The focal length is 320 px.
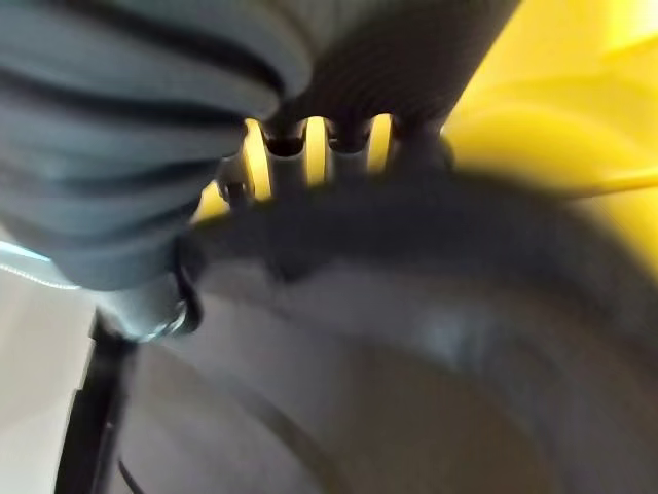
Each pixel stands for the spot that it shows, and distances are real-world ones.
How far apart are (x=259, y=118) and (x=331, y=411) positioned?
114mm

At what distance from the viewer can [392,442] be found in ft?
0.405

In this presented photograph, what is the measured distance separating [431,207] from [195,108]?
0.328ft

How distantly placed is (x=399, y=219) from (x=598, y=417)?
0.302 feet

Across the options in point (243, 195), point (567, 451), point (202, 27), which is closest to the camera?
point (202, 27)

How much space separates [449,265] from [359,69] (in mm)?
86

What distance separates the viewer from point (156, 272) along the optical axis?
0.106m

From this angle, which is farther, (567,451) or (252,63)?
(567,451)

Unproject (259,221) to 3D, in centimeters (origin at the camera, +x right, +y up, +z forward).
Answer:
(-2.4, 1.8, 14.4)

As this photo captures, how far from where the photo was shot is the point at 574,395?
4.27 inches

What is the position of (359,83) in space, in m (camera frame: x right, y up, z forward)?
(0.011, 0.042, 0.076)

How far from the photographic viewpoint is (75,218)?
0.074 metres

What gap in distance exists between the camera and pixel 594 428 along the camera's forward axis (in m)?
0.101

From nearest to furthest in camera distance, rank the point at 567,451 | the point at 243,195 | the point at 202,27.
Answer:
the point at 202,27 → the point at 567,451 → the point at 243,195

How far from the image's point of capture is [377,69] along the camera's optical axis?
73 millimetres

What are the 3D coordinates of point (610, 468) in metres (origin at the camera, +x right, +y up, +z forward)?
(0.088, -0.061, 0.095)

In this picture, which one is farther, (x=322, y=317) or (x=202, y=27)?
(x=322, y=317)

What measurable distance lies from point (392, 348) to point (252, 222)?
81 millimetres

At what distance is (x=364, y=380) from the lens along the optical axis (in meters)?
0.135

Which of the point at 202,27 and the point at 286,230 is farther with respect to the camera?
the point at 286,230

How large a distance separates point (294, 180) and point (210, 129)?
70 millimetres

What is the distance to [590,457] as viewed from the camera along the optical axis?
0.325ft

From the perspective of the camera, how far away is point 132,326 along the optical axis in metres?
0.122
